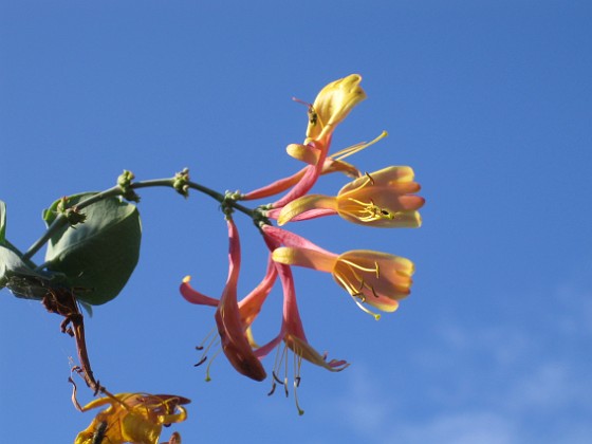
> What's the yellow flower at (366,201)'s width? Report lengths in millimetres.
14 millimetres
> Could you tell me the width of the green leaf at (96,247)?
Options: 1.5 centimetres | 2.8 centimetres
2.8 centimetres
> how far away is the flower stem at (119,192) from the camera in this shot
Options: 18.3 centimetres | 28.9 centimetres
28.9 centimetres
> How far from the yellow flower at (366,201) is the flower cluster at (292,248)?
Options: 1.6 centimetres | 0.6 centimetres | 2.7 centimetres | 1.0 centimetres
2.7 centimetres
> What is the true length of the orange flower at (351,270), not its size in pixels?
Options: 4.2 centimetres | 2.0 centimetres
4.2 centimetres
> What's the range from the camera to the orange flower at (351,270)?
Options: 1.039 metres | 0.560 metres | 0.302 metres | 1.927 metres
0.302 metres
